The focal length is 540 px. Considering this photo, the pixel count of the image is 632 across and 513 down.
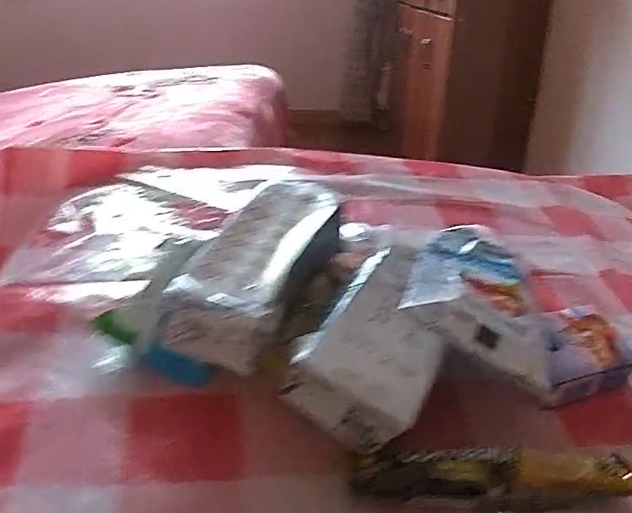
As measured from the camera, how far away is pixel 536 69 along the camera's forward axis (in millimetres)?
1508

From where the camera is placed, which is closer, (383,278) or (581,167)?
(383,278)

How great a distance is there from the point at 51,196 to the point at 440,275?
1.231 feet

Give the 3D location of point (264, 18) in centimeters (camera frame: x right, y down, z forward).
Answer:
(-22.9, -116.9, 241.5)

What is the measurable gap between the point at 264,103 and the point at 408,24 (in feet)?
3.14

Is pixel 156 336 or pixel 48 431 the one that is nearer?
pixel 48 431

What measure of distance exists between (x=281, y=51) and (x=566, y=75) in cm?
149.9

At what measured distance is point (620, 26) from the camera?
1059 mm

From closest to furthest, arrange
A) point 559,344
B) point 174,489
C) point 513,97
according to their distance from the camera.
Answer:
point 174,489, point 559,344, point 513,97

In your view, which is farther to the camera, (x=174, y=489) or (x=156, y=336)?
(x=156, y=336)

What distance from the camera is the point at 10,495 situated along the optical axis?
19.9 centimetres

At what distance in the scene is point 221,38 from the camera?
2.45m

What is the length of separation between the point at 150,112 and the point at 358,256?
2.994 ft

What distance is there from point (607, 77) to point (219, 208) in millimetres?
1149

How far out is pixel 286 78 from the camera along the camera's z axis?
2.56 metres

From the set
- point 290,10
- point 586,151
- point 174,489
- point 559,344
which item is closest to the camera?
point 174,489

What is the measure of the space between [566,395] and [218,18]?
2.55 m

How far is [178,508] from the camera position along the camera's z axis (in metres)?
0.20

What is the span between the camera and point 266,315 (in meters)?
0.24

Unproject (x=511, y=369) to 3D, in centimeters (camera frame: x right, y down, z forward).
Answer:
(8.5, 4.6, 21.7)

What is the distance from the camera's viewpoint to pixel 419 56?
1.81 metres

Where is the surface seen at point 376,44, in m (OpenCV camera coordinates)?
(0.294, -1.033, 2.427)

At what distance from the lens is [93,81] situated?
158.1 centimetres
